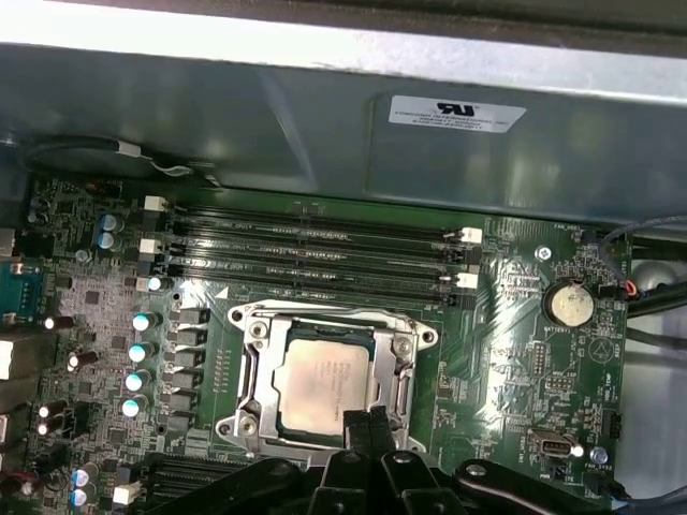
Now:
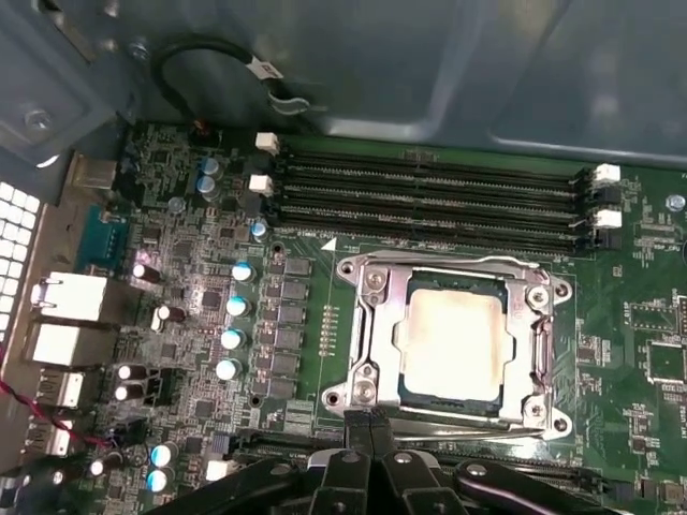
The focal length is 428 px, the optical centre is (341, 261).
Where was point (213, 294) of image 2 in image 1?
[120, 338]
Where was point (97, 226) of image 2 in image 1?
[9, 281]
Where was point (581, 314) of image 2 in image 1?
[444, 358]
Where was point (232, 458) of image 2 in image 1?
[137, 481]
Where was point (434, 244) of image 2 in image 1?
[316, 293]
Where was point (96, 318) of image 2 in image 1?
[7, 377]
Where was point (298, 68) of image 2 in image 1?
[166, 150]
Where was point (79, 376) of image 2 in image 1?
[4, 417]
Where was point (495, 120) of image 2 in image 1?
[365, 186]
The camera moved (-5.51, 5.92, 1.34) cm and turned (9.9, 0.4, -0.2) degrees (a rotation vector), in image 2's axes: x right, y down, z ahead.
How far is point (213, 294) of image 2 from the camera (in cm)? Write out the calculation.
In image 1: (120, 338)
Lens distortion: small
With the camera's turn undone = (120, 338) rotated by (-9.9, -0.4, 0.2) degrees = (105, 417)
Parallax in y = 417 - 294 = 123 px
Pixels from centre = 417 - 261 = 156 px
Depth = (focal length · move down - pixels from centre · move ahead) / parallax = (428 · 5.92 - 156 · 1.34) / 123 = (2533.76 - 209.04) / 123 = 2324.72 / 123 = 18.9 cm
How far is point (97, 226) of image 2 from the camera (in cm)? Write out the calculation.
In image 1: (9, 281)
Lens distortion: small
With the camera's turn undone = (9, 281) rotated by (-9.9, -0.4, 0.2) degrees = (-4, 356)
Parallax in y = 356 - 226 = 130 px
Pixels from centre = 356 - 261 = 95 px
Depth = (focal length · move down - pixels from centre · move ahead) / parallax = (428 · 5.92 - 95 · 1.34) / 130 = (2533.76 - 127.3) / 130 = 2406.46 / 130 = 18.5 cm
